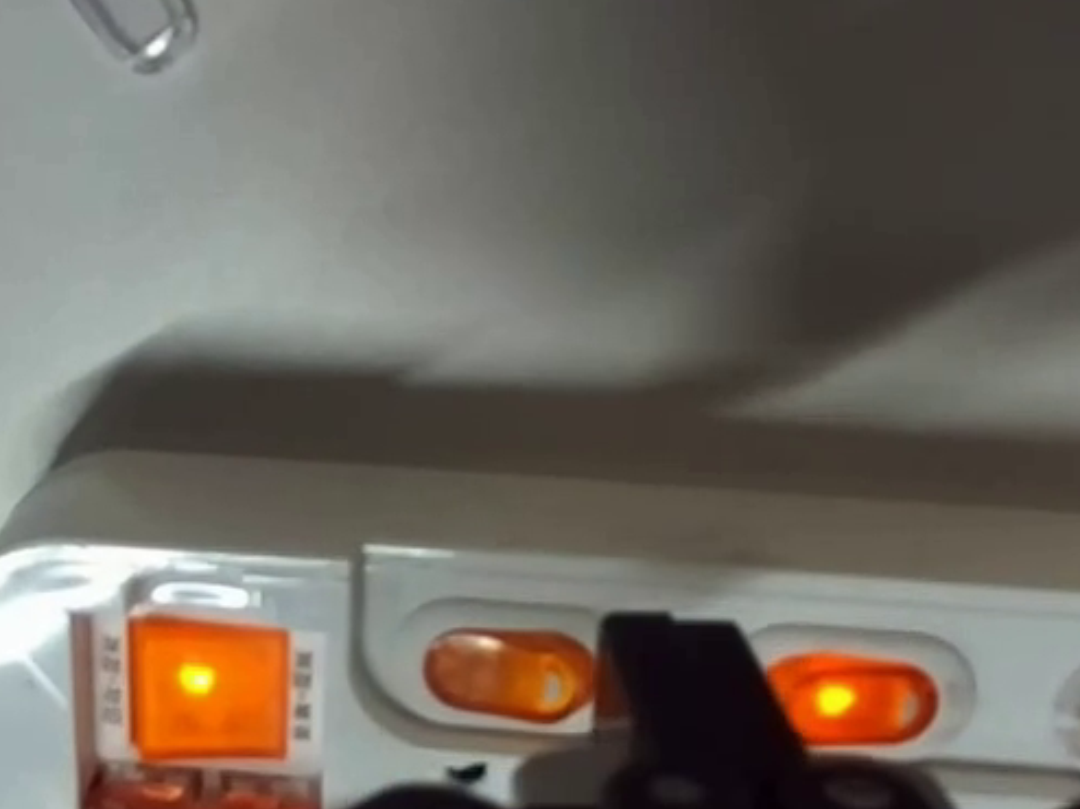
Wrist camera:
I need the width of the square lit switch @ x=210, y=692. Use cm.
2.2 centimeters or so.
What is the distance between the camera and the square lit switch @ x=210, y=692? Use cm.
Around 21.1 centimeters.
